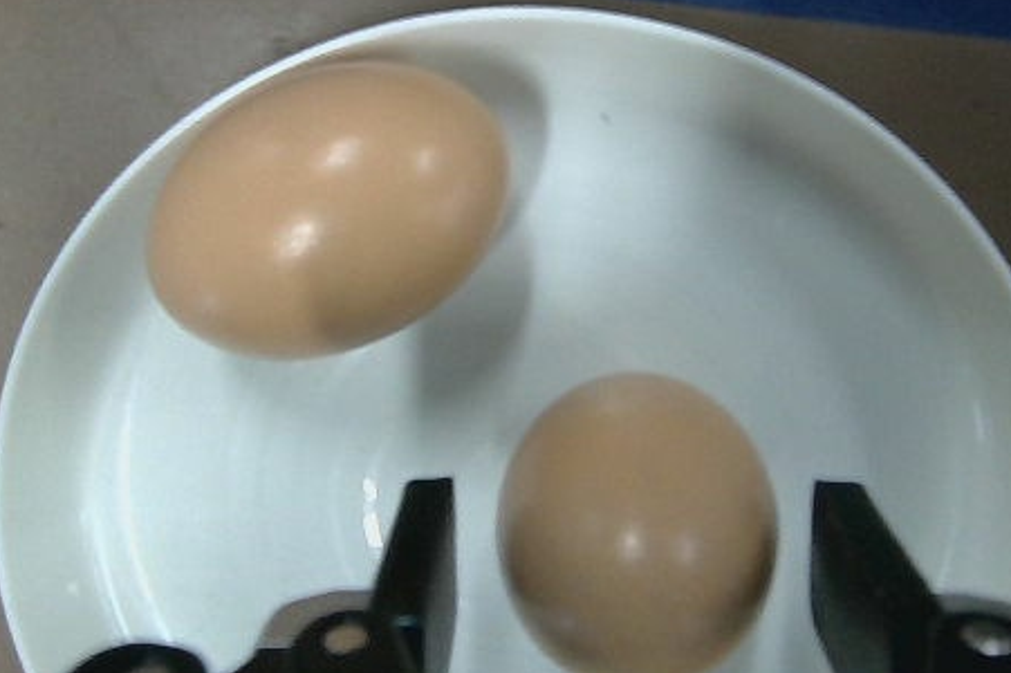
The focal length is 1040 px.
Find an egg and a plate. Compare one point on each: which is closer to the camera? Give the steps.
Egg: at (332, 203), depth ≈ 15.2 cm
Plate: at (720, 229), depth ≈ 17.9 cm
Depths: 15.2 < 17.9
Closer to the camera: egg
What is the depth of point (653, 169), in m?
0.18
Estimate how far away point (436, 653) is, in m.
0.11
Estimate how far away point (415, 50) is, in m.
0.17
